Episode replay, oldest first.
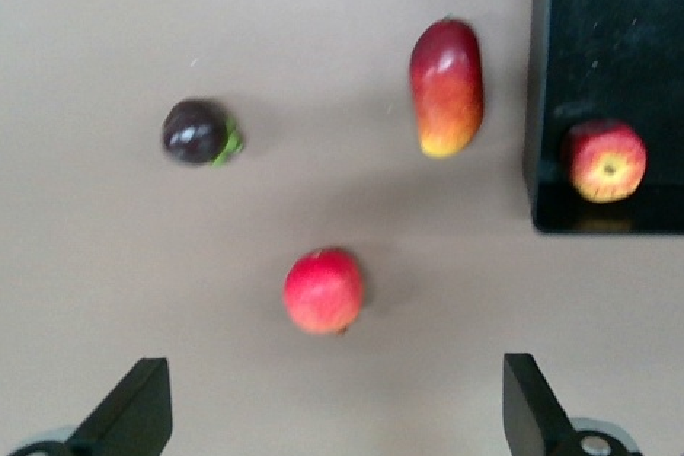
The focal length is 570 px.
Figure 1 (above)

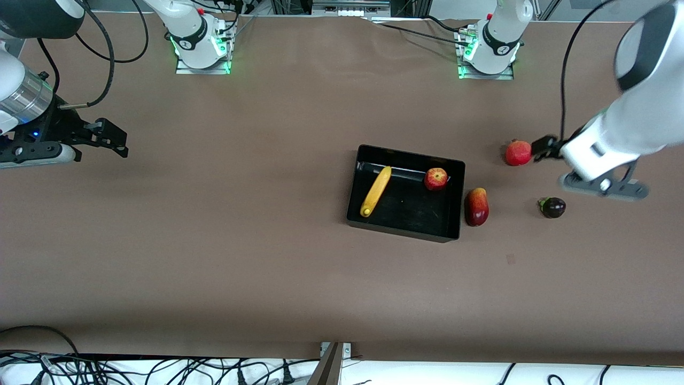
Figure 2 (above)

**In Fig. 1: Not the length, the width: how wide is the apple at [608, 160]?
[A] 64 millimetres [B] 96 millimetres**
[A] 64 millimetres

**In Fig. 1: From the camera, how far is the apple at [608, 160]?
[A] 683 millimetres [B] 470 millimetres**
[B] 470 millimetres

